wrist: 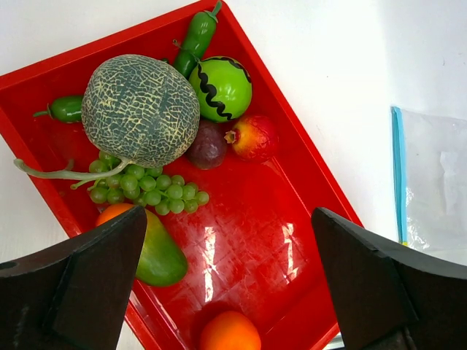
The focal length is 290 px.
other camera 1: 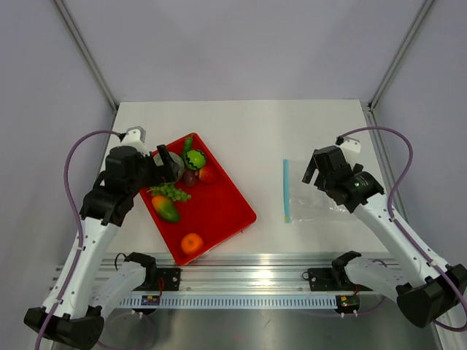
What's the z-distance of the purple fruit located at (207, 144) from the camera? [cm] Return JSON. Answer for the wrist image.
{"result_cm": 34.8}

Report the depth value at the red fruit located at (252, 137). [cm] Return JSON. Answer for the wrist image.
{"result_cm": 35.5}

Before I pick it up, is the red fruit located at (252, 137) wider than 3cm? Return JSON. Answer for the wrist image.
{"result": true}

